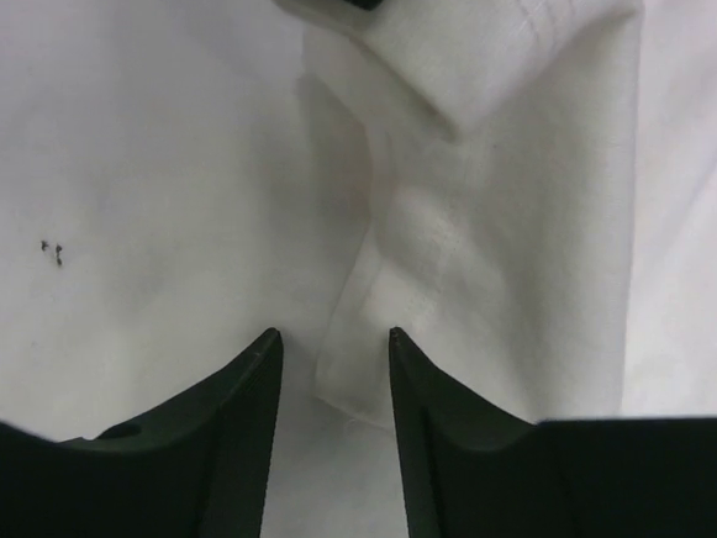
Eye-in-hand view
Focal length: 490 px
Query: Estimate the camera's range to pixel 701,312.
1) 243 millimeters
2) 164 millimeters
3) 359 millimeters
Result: 2
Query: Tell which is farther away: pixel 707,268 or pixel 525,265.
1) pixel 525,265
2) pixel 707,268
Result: 2
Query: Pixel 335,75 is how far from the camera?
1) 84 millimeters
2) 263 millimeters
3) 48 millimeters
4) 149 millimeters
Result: 4
